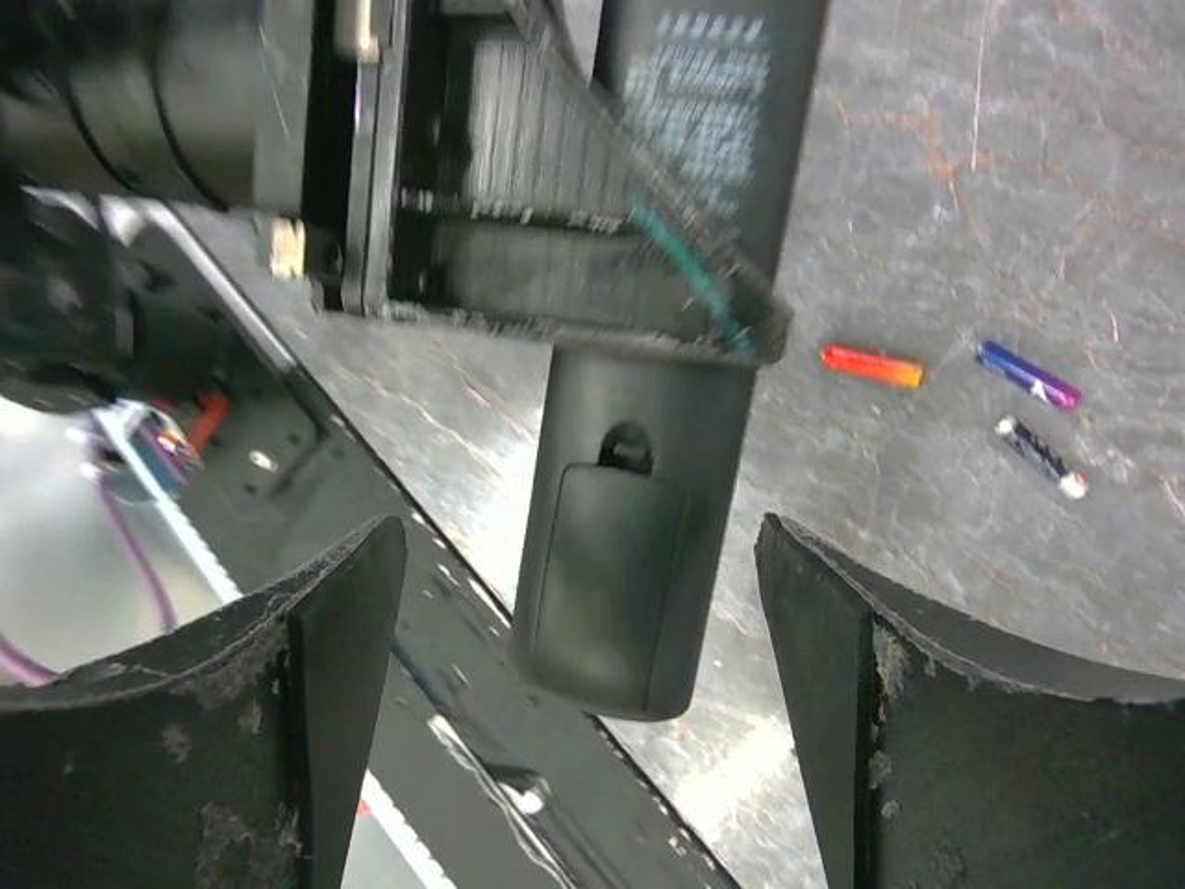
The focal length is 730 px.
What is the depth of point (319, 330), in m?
0.42
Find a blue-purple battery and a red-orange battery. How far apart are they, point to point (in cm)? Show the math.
Blue-purple battery: at (1050, 389), depth ≈ 30.0 cm
Red-orange battery: at (841, 360), depth ≈ 32.7 cm
Gap in the image plane ≈ 8.1 cm
Depth gap = 32.7 - 30.0 = 2.7 cm
Straight-line distance = √(gap in the image plane² + depth gap²) = √(8.1² + 2.7²) = 8.5 cm
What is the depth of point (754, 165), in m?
0.15
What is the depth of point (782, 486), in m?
0.34
